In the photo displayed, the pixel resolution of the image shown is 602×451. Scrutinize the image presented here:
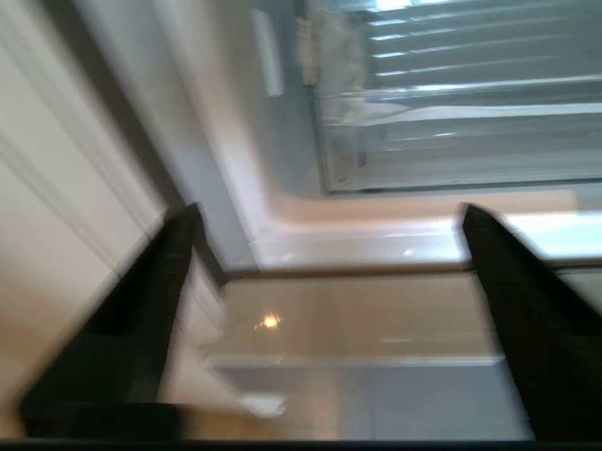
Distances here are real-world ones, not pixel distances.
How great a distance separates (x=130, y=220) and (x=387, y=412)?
0.899ft

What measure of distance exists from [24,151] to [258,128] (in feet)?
0.445

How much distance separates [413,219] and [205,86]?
15.4cm

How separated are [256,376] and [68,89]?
215 millimetres

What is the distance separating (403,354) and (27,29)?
0.267m

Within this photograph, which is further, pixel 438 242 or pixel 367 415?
pixel 367 415

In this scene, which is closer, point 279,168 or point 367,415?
point 279,168

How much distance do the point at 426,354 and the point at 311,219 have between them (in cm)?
11.6

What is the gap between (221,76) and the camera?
0.598 feet

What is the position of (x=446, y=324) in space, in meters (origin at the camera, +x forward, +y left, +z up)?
(0.276, -0.098, -0.066)

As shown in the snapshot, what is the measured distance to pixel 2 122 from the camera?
0.213m

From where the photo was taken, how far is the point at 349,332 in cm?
28.1

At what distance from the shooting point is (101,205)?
0.896 ft

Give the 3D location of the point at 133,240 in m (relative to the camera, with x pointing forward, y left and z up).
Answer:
(0.307, 0.126, -0.010)

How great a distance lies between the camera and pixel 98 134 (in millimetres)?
224

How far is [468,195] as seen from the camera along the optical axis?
0.266 metres

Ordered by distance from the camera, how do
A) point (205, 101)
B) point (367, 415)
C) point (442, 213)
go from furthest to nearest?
point (367, 415), point (442, 213), point (205, 101)

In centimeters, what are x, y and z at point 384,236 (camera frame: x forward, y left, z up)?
(27.1, -5.5, -0.7)

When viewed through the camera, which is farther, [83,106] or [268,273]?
[268,273]

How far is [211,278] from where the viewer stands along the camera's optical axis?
0.305m

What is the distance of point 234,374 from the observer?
294 mm

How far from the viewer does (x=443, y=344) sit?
26.9 cm

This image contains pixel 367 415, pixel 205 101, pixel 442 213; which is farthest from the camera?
pixel 367 415
